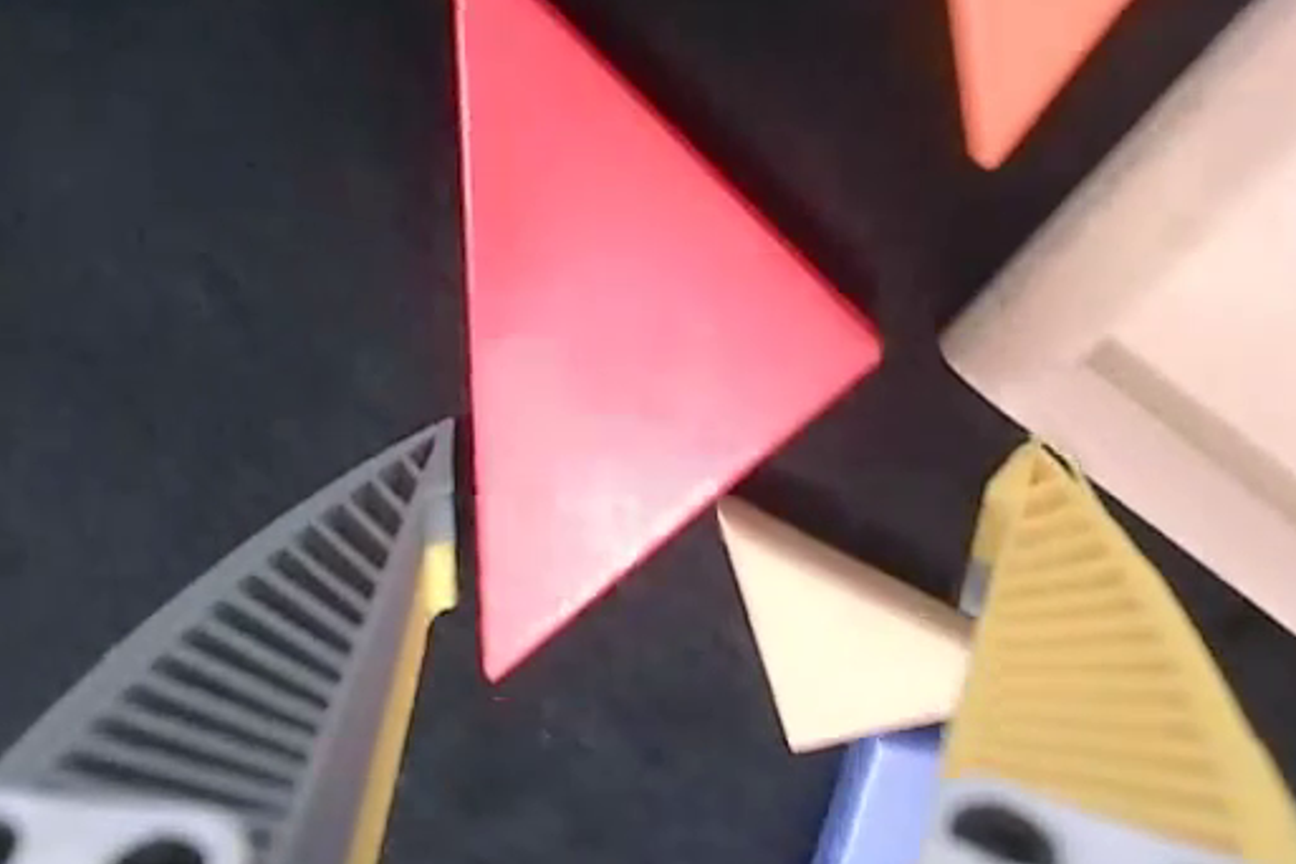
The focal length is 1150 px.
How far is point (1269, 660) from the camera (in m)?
0.14
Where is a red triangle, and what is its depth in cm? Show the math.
Position in the image: (653, 342)
Opposite edges: (469, 303), (830, 287)
Size in the image = √((830 − 469)² + (303 − 287)²) = 361 px
Actual size ≈ 4.2 cm
Depth = focal length × actual size ÷ size in the image = 1150 × 4.2 ÷ 361 = 13.4 cm
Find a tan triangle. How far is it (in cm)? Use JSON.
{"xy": [862, 653], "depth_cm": 13.8}
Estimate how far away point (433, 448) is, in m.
0.12
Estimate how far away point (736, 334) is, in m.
0.13
